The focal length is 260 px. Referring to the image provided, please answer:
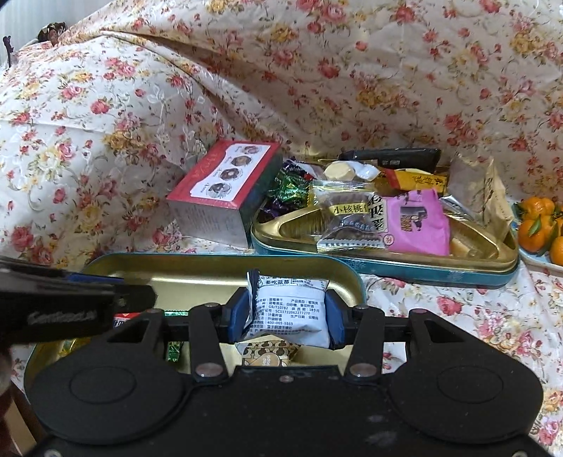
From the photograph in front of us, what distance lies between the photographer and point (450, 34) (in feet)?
0.609

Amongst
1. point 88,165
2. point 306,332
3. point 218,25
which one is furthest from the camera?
point 218,25

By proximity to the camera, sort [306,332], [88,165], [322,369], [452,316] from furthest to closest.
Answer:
[88,165] → [452,316] → [306,332] → [322,369]

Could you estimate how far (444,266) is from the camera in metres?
0.211

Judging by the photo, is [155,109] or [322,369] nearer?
[322,369]

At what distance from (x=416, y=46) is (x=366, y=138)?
165 millimetres

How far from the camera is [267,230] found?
10.39 inches

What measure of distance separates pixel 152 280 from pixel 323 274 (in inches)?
7.35

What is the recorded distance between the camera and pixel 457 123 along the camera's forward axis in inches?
10.70

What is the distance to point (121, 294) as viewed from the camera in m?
0.122

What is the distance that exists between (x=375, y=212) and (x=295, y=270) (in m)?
0.097

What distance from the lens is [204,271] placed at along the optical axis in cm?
25.4

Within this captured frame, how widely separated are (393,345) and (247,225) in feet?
0.613

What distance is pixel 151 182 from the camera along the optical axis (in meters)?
0.294

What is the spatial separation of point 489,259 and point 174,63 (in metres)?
0.466

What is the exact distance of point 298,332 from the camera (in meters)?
0.123

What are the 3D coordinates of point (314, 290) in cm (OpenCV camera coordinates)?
(1.4, 3.2, 13.6)

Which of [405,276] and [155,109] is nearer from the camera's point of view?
[405,276]

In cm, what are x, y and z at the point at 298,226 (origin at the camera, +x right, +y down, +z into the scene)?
(1.0, -0.4, 26.6)

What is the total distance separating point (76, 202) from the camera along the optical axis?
0.675ft

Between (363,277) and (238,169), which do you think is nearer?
(363,277)

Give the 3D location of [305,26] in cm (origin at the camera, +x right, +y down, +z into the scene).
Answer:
(2.1, -23.8, 23.7)

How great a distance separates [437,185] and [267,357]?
265 millimetres
